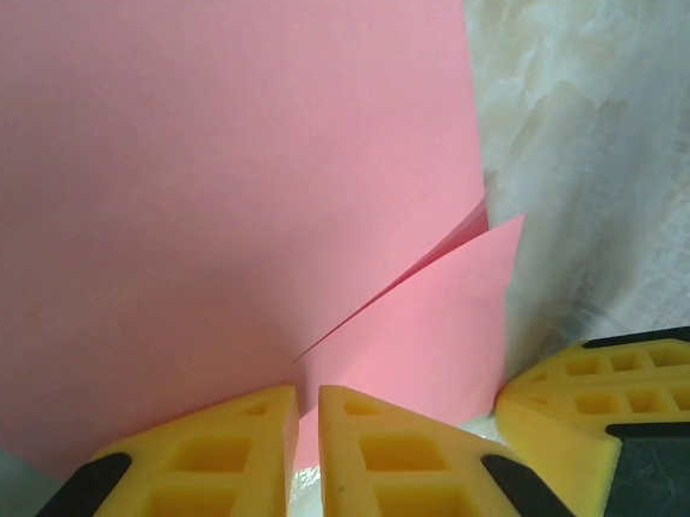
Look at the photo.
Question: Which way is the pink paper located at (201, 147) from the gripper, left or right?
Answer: left

